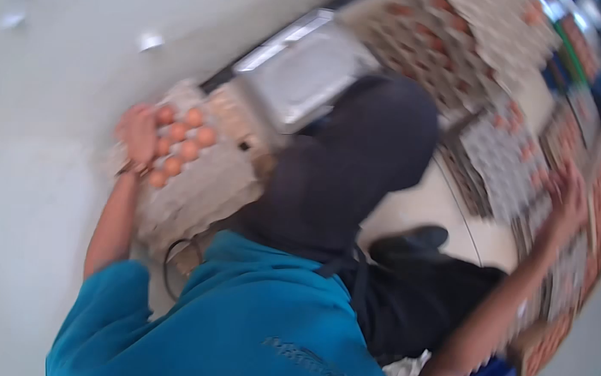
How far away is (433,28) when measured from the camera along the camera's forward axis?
379 mm

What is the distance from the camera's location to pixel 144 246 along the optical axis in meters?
0.509

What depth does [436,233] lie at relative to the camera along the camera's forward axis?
0.745 metres

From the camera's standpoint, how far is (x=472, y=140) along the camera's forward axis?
1.975ft

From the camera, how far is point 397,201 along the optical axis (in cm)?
83.2

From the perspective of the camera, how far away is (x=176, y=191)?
49.6 cm

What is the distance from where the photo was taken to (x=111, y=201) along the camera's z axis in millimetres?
353

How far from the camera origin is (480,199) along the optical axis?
0.673 metres

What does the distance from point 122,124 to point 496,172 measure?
3.034 feet

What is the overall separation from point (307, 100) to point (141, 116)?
1.310 ft

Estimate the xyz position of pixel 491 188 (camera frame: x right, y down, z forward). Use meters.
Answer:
(0.543, 0.014, 0.598)

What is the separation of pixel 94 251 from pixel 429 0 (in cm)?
69.0

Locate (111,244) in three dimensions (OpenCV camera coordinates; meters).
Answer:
(-0.287, 0.096, 0.325)

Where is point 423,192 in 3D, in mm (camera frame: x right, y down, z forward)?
(407, 23, 802)

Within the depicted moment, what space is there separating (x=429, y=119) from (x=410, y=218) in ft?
1.954

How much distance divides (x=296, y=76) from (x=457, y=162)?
53.6 cm

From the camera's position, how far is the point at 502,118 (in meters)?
0.582
